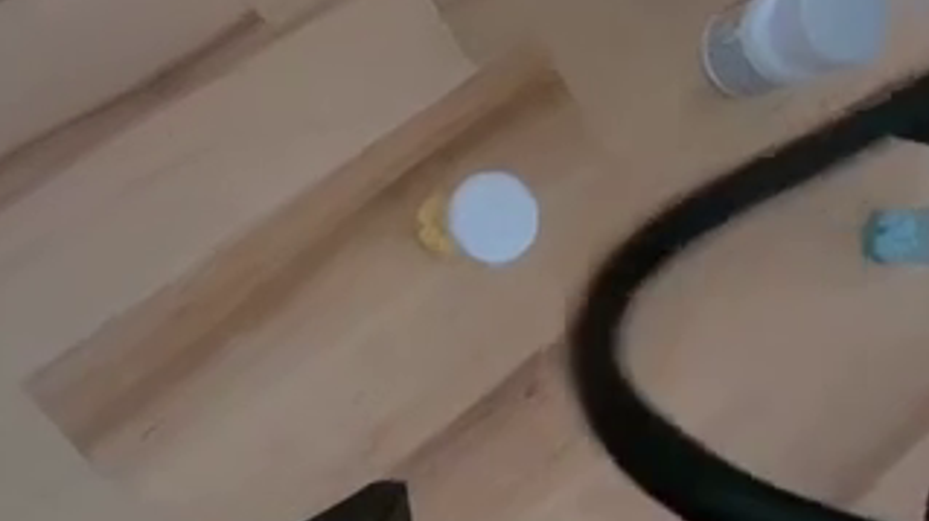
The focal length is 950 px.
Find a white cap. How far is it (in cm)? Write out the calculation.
Location: (493, 205)
Endpoints: (447, 218), (537, 218)
Size in the image = 537 - 447 = 90 px
True size ~ 2.6 cm
Distance = focal length * true size / size in the image = 950 * 2.6 / 90 = 27.4 cm
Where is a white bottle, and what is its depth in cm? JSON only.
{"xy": [805, 30], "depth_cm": 29.8}
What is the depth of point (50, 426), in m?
0.286
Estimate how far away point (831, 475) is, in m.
0.400
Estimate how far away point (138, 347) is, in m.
0.293
